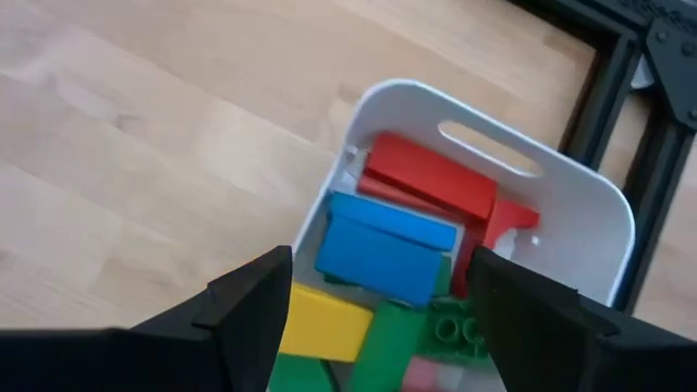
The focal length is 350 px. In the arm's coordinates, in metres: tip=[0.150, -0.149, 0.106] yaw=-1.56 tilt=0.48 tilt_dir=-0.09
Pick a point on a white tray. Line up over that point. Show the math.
White tray: at (588, 219)
Going straight down, the gripper lands at: (363, 250)
Error right in the picture ≈ 0.114 m
Error up in the picture ≈ 0.017 m
Picture right, in the arm's axes = (cos(yaw), sin(yaw)) = (cos(-1.56), sin(-1.56)) = (0.011, -1.000)
Picture up, in the arm's axes = (-sin(yaw), cos(yaw)) = (1.000, 0.011)
Move = error right * picture right + error up * picture up = 0.114 * (0.011, -1.000) + 0.017 * (1.000, 0.011) = (0.018, -0.114) m
Goal = tip + move = (0.150, -0.149) + (0.018, -0.114) = (0.168, -0.263) m
Length of the move = sqrt(0.018^2 + (-0.114)^2) = 0.115 m
Lined up already (within 0.02 m)? 0.115 >= 0.02, so no
